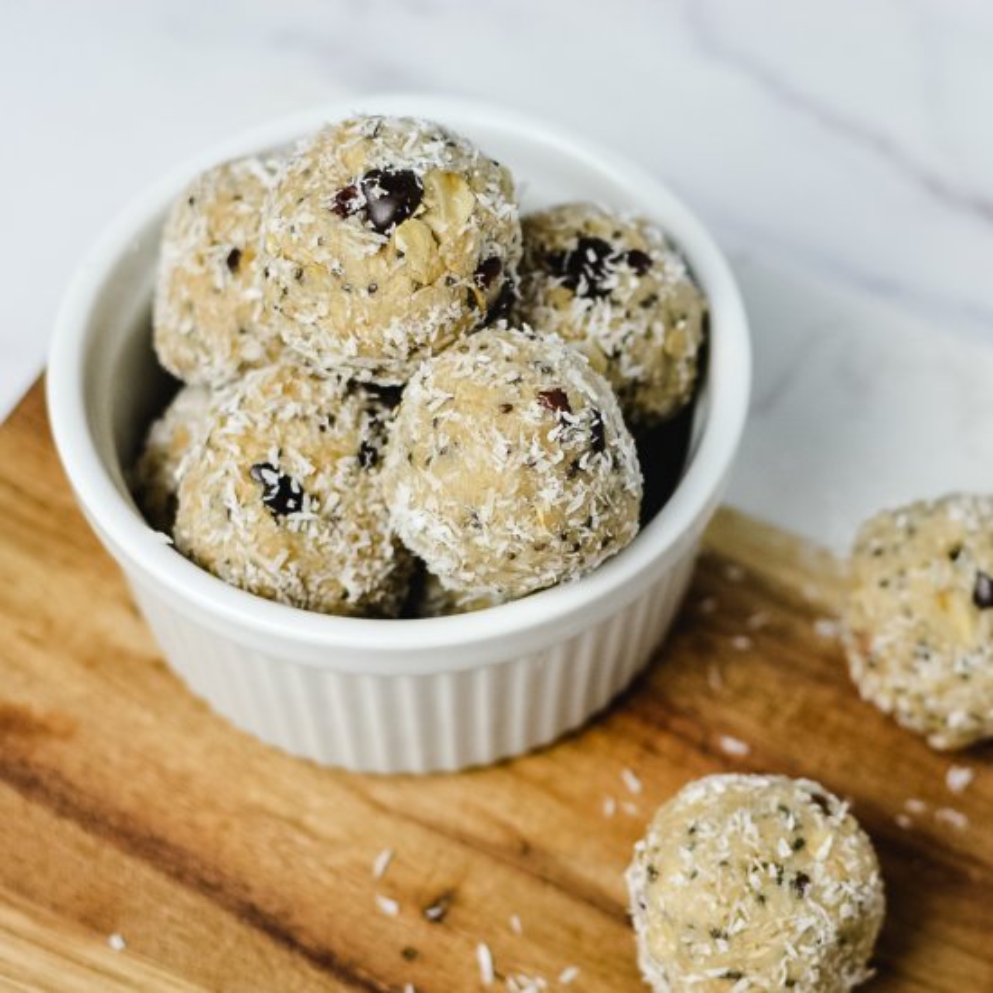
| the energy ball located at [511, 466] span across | 3.4cm |
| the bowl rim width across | 9.4cm |
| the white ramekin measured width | 9.6cm |
